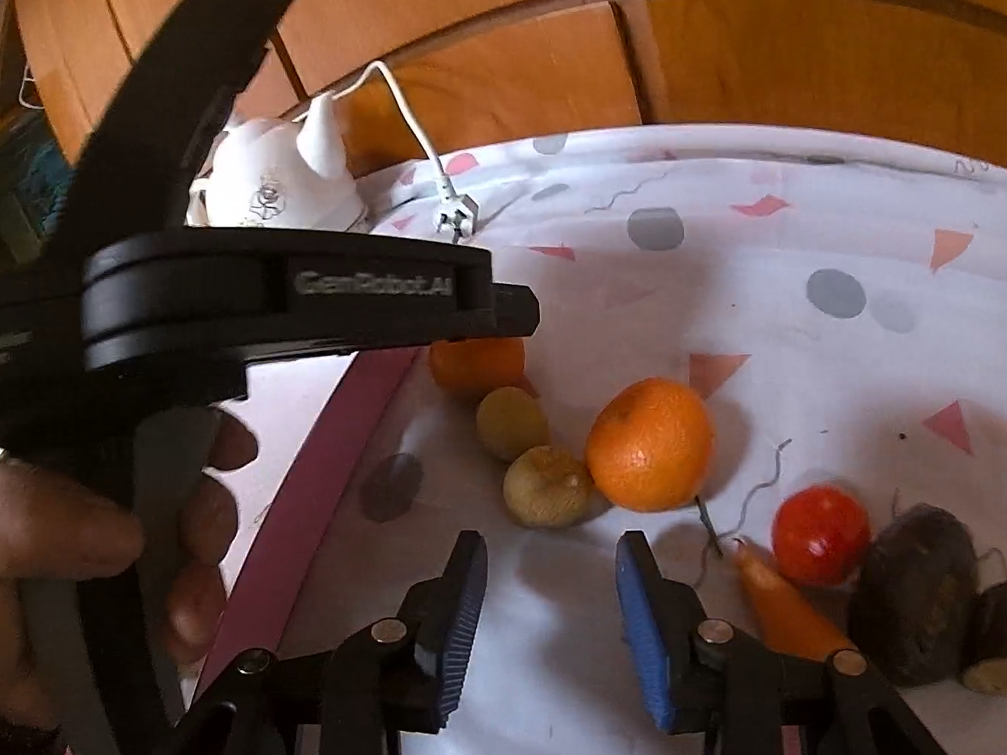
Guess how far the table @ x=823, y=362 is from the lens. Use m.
Around 0.161m
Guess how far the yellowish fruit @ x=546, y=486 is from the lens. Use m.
Around 0.134m
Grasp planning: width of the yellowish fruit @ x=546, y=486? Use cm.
Around 2.7cm
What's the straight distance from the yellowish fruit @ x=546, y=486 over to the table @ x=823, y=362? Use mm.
Around 122mm
